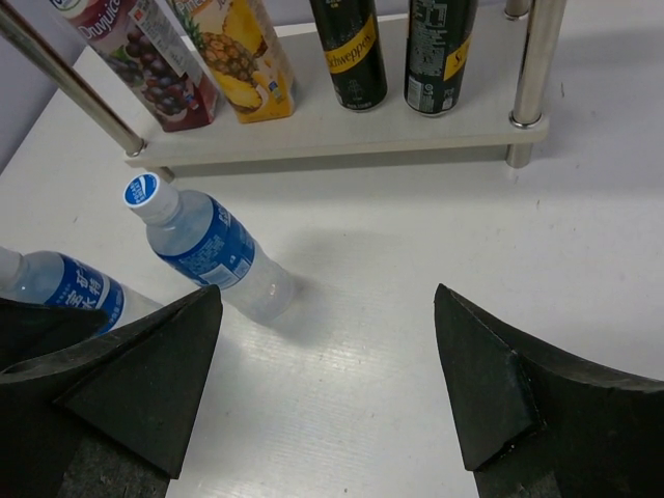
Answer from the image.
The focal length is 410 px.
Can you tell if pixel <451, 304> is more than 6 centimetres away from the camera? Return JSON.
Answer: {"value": true}
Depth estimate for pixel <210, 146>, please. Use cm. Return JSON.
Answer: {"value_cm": 48.8}
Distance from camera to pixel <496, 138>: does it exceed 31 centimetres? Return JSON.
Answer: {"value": true}
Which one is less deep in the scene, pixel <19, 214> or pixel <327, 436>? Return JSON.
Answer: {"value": "pixel <327, 436>"}
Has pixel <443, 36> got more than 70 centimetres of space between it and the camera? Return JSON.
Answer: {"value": false}
